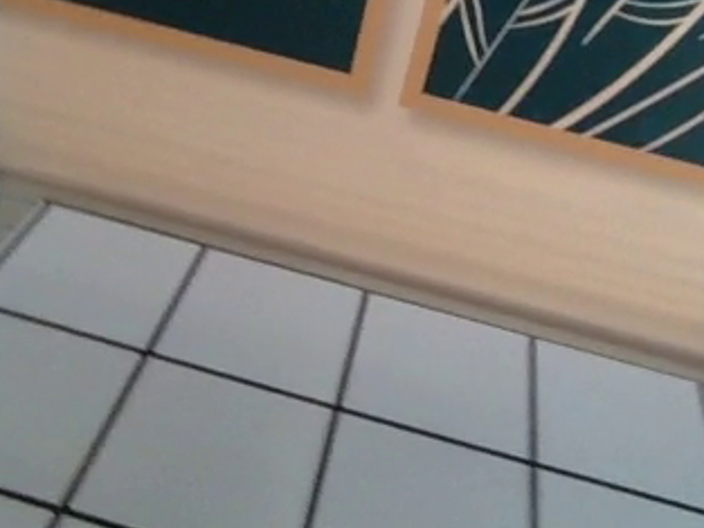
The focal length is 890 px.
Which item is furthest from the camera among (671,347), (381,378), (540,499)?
(671,347)

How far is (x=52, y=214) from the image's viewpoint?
1.718 ft

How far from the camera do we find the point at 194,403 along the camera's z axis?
432 millimetres

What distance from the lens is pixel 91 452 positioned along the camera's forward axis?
0.397 m

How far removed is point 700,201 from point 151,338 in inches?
12.27

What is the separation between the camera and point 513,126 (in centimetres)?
49.9

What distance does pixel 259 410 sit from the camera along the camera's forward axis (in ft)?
1.436

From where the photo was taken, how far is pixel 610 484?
1.472 feet

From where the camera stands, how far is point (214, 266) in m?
0.517

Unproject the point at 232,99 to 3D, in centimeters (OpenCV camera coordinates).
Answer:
(-7.0, -9.6, 51.5)

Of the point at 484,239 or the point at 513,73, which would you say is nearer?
the point at 513,73

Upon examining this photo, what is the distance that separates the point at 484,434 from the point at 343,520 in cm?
9.6

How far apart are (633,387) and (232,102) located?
0.280 meters

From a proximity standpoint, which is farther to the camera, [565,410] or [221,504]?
[565,410]

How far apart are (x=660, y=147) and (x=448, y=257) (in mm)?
138

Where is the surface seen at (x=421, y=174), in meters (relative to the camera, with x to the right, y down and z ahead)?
(0.041, -0.053, 0.522)

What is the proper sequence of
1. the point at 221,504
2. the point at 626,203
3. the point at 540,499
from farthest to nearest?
1. the point at 626,203
2. the point at 540,499
3. the point at 221,504

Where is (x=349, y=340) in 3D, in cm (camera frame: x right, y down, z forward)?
(-0.2, 4.1, 49.2)

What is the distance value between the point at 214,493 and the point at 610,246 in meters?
0.273

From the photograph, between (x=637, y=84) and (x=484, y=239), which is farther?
(x=484, y=239)

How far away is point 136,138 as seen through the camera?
0.538 metres

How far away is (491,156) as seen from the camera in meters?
0.510

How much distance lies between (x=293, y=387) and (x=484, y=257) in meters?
0.156
